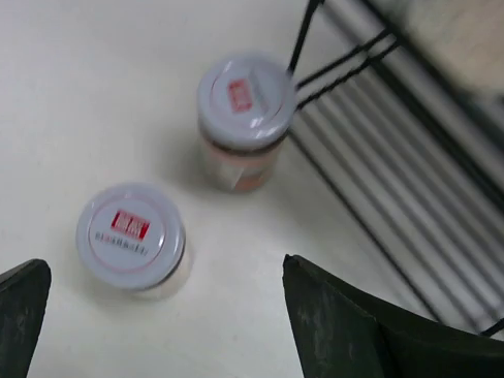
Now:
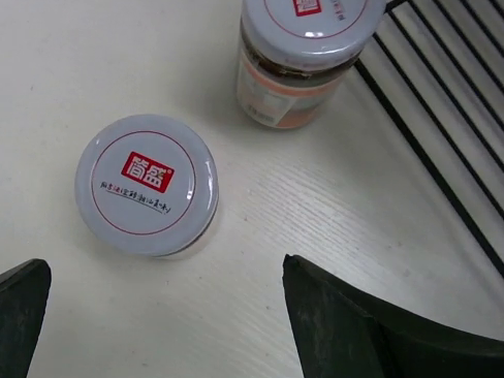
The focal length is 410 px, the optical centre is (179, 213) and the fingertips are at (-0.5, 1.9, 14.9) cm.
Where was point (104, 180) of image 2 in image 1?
[98, 231]
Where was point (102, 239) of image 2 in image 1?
[96, 276]
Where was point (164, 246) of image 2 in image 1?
[144, 280]
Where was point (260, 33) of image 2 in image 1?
[211, 123]
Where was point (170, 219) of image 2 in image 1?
[148, 259]
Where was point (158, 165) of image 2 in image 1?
[138, 219]
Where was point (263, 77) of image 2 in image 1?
[217, 154]
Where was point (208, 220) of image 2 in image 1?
[176, 260]
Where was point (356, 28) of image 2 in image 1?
[277, 119]
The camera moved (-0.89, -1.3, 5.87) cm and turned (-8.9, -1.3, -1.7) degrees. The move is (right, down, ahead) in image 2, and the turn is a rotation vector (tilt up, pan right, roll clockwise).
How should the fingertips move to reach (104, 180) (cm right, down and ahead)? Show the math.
In image 1: (98, 231)
Lens distortion: small
Without the rotation = (98, 231) rotated by (8.9, 1.3, 1.7) degrees = (108, 165)
Shift in y = 165 − 180 = -15 px
Pixels from centre = 165 − 213 = -48 px
Depth = (focal length × move down − pixels from centre × move ahead) / shift = (410 × (-1.3) − (-48) × 5.87) / (-15) = (-533 − (-281.76)) / (-15) = -251.24 / (-15) = 16.7 cm
Right of the camera = (x − centre x) × depth / focal length = (104 − 179) × 16.7 / 410 = -3.1 cm
Down from the camera = (y − centre y) × depth / focal length = (180 − 213) × 16.7 / 410 = -1.3 cm
From the fingertips = (right, down, depth) − fingertips = (-3.1, -1.3, 16.7) − (-0.5, 1.9, 14.9) = (-2.6, -3.2, 1.8) cm
Would the fingertips close on that exact spot? no
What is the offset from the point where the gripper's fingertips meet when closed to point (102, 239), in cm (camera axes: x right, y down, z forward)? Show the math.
In image 1: (96, 276)
Lens distortion: small
Without the rotation = (96, 276) rotated by (8.9, 1.3, 1.7) degrees = (106, 209)
Shift in y = 209 − 239 = -30 px
Pixels from centre = 209 − 213 = -4 px
Depth = (focal length × move down − pixels from centre × move ahead) / shift = (410 × (-1.3) − (-4) × 5.87) / (-30) = (-533 − (-23.48)) / (-30) = -509.52 / (-30) = 17.0 cm
Right of the camera = (x − centre x) × depth / focal length = (102 − 179) × 17.0 / 410 = -3.2 cm
Down from the camera = (y − centre y) × depth / focal length = (239 − 213) × 17.0 / 410 = 1.1 cm
From the fingertips = (right, down, depth) − fingertips = (-3.2, 1.1, 17.0) − (-0.5, 1.9, 14.9) = (-2.7, -0.8, 2.1) cm
Would the fingertips close on that exact spot? no
